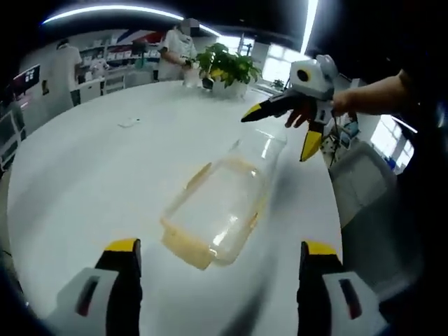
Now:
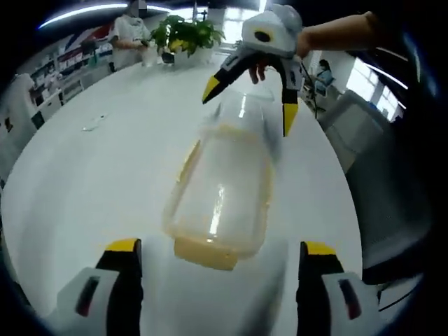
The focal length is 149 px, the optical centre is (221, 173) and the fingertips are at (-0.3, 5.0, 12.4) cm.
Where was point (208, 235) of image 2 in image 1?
[196, 236]
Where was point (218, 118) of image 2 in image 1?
[235, 150]
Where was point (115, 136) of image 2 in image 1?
[144, 140]
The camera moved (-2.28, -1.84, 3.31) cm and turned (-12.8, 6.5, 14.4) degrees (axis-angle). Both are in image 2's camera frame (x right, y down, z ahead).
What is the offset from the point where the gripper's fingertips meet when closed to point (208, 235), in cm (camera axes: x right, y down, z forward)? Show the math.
Same point in image 1: (196, 236)
Lens distortion: small
Corrected for the turn = (196, 236) rotated by (12.8, -6.5, -14.4) degrees = (192, 207)
Disparity in y = 207 − 235 = -28 px
Pixels from centre = 207 − 173 = 34 px
Depth = (focal length × move down − pixels from centre × move ahead) ÷ disparity = (149 × (-1.84) − 34 × 3.31) ÷ (-28) = (-274.16 − 112.54) ÷ (-28) = -386.7 ÷ (-28) = 13.8 cm
Right of the camera ≈ -1.3 cm
Down from the camera ≈ 6.1 cm
From the fingertips = (right, down, depth) − fingertips = (-1.3, 6.1, 13.8) − (-0.3, 5.0, 12.4) = (-1.0, 1.1, 1.4) cm
If I closed now, would that point be between the fingertips? maybe
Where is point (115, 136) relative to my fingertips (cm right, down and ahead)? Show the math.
Same point in image 1: (144, 140)
Lens distortion: too large to triangulate
Depth ≈ 22.6 cm
Right of the camera ≈ -20.6 cm
Down from the camera ≈ -7.2 cm
From the fingertips = (right, down, depth) − fingertips = (-20.6, -7.2, 22.6) − (-0.3, 5.0, 12.4) = (-20.3, -12.2, 10.2) cm
If I closed now, would that point be between the fingertips? no
